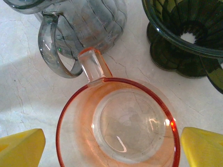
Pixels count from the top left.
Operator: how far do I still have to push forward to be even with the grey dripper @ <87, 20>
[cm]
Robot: 7.2 centimeters
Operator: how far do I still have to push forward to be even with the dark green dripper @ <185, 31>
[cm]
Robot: 10.5 centimeters
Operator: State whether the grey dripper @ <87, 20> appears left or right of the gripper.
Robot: left
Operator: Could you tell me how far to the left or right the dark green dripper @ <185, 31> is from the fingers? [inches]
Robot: right: 3.4 inches
